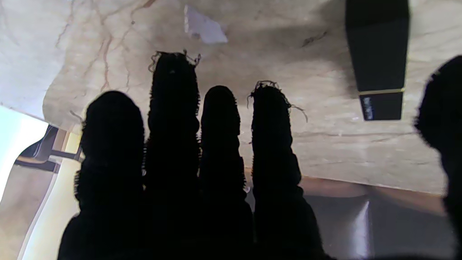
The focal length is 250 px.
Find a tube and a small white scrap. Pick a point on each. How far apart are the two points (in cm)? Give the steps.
Tube: pixel (376, 46), depth ≈ 9.7 cm
Small white scrap: pixel (203, 27), depth ≈ 12.6 cm
Difference across the image ≈ 7.2 cm
Depth difference = 12.6 - 9.7 = 2.9 cm
Total distance = sqrt(difference across the image^2 + depth difference^2) = sqrt(7.2^2 + 2.9^2) = 7.8 cm
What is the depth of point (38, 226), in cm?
55.9
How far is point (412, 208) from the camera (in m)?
0.391
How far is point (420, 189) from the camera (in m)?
0.365
